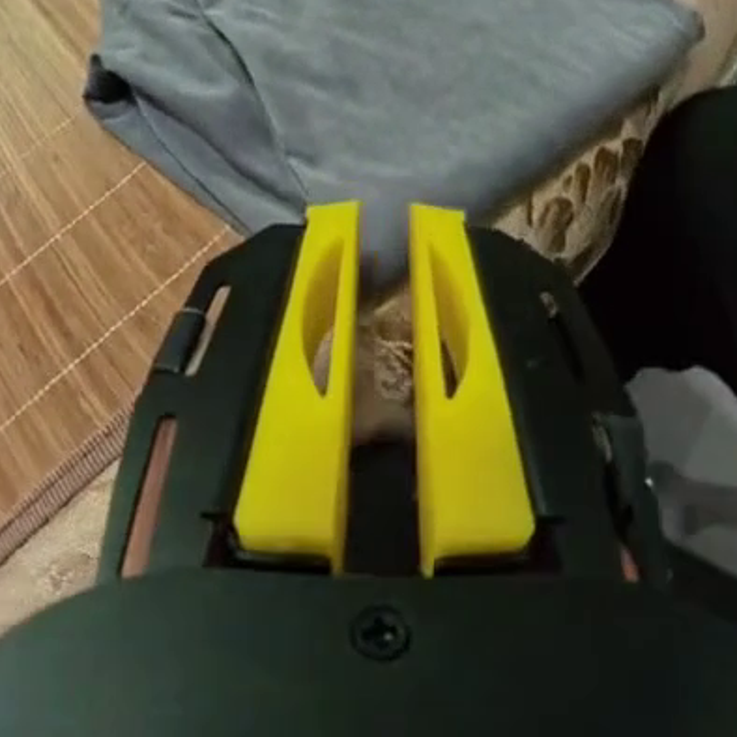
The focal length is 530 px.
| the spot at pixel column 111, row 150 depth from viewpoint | 26.3cm |
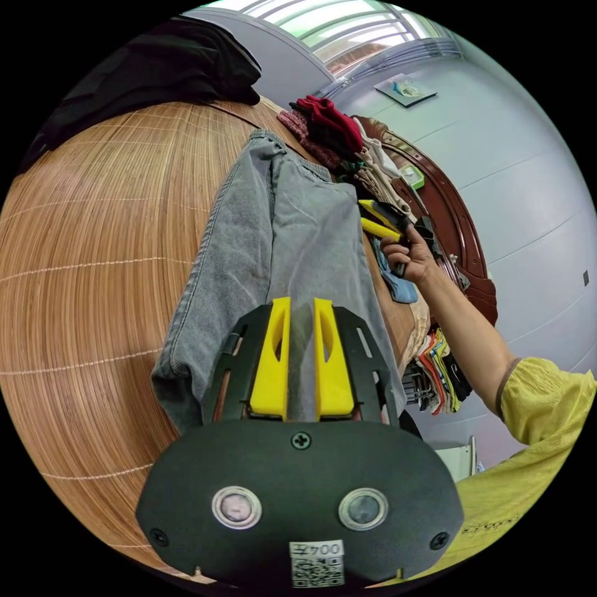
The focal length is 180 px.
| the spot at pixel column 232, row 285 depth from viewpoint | 12.9cm |
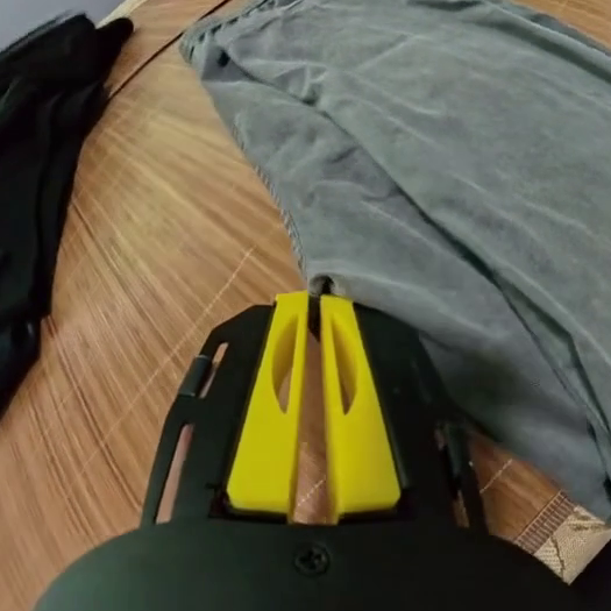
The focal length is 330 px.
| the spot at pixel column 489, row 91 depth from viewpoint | 19.9cm |
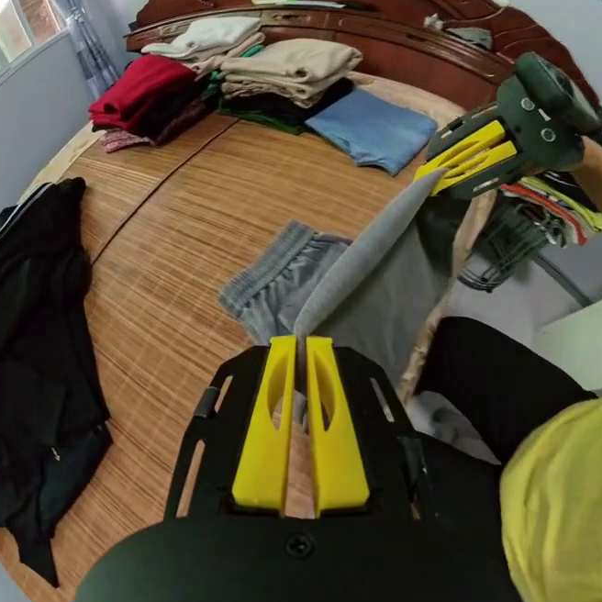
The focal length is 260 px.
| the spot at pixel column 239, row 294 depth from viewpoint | 46.1cm |
